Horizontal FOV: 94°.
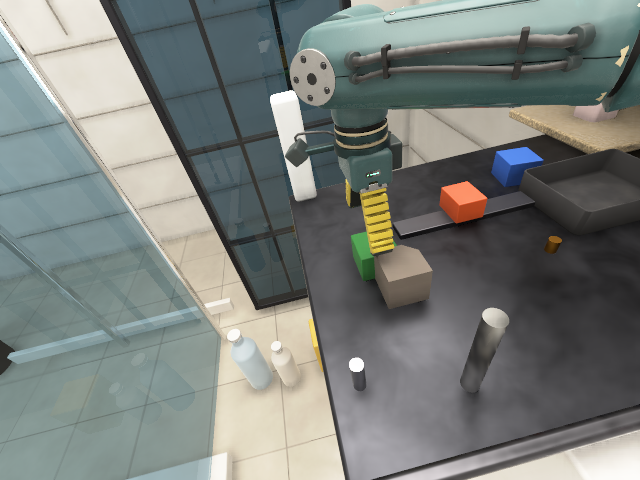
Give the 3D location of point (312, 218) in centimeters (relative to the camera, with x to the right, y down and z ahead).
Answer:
(-1.6, -4.5, 61.7)

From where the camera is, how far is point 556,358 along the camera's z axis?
1.119 ft

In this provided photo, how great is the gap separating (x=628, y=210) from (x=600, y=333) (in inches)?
8.86

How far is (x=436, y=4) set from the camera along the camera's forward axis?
0.648 ft

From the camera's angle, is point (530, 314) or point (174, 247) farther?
point (174, 247)

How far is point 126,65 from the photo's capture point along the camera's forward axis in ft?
4.93

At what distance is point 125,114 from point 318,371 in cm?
168.9

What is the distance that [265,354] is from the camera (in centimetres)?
138.3

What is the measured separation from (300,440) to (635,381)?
3.499ft

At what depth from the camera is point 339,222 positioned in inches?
23.34

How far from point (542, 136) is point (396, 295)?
62.3 centimetres

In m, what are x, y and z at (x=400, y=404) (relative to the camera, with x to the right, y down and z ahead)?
(0.090, 0.184, 0.331)

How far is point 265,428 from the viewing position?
1.15 metres

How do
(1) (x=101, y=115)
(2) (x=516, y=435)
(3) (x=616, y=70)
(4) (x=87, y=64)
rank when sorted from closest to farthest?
1. (3) (x=616, y=70)
2. (2) (x=516, y=435)
3. (4) (x=87, y=64)
4. (1) (x=101, y=115)

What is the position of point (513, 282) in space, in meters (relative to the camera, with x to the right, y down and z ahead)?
(0.277, 0.061, 0.425)

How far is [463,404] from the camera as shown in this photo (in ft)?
1.05

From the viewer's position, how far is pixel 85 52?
144.2cm

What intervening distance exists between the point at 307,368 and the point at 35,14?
1.99 m

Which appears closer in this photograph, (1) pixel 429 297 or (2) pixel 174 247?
(1) pixel 429 297

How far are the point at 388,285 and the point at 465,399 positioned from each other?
149 mm

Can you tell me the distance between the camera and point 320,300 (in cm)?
45.6

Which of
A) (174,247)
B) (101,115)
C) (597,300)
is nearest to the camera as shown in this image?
(597,300)

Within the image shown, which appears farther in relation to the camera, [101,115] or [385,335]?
[101,115]
